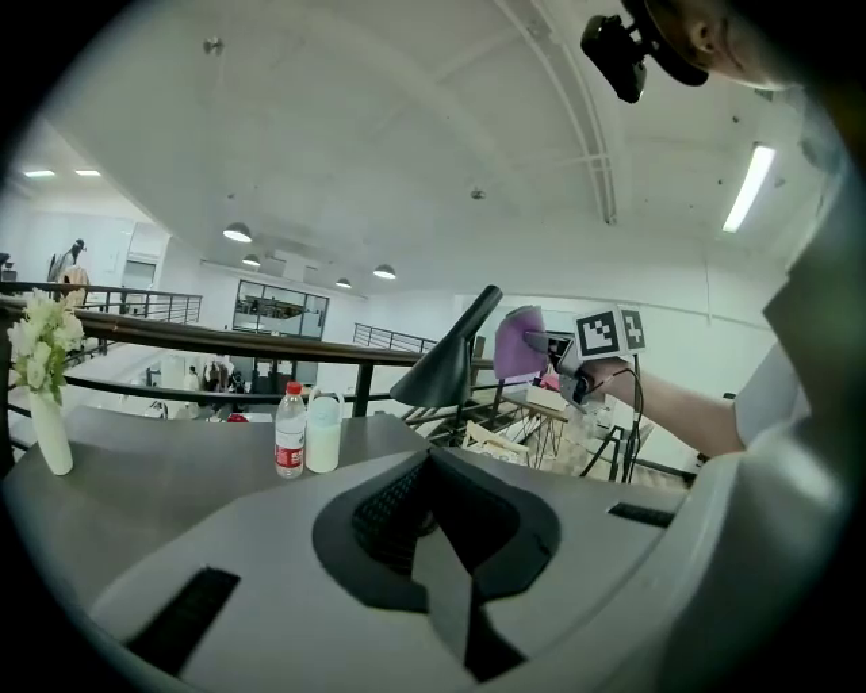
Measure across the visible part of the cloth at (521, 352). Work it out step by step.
Real size ~ 14.3 cm
Edge pixels: (521, 307), (521, 381)
Size in the image = 381 - 307 = 74 px
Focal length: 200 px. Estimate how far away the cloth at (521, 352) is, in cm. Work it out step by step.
Distance from the camera = focal length * real size / size in the image = 200 * 14.3 / 74 = 38.6 cm
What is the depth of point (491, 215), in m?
3.284
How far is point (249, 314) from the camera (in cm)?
487.5
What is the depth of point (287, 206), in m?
3.133
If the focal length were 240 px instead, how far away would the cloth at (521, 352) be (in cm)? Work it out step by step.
Distance from the camera = focal length * real size / size in the image = 240 * 14.3 / 74 = 46.4 cm
